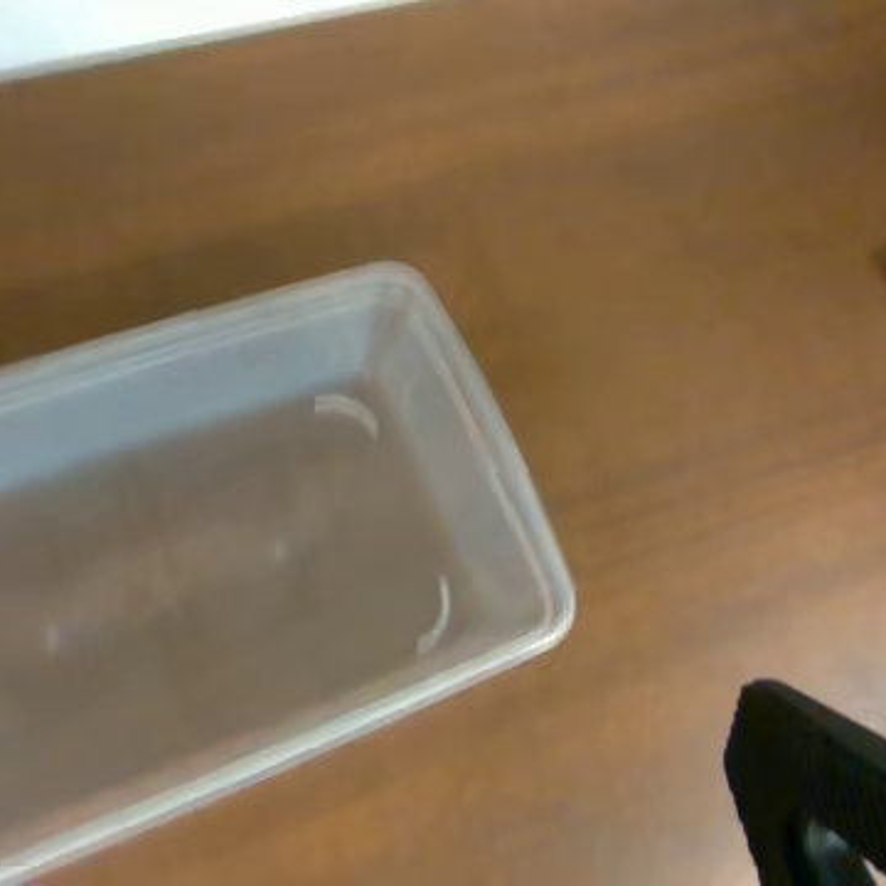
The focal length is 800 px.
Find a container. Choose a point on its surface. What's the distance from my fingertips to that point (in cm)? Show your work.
Where the fingertips would meet: at (348, 728), depth: about 9.5 cm
Container: at (515, 493), depth: about 34.8 cm
Forward = object depth - fingertip depth = 34.8 - 9.5 = 25.3 cm
Right of the fingertips: about 7.0 cm
Down from the fingertips: about -1.3 cm
Straight-line distance = sqrt(forward^2 + right^2 + down^2) = sqrt(25.3^2 + 7.0^2 + (-1.3)^2) = 26.3 cm
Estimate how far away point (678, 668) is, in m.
0.429
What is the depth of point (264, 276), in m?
0.479
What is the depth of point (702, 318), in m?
0.507
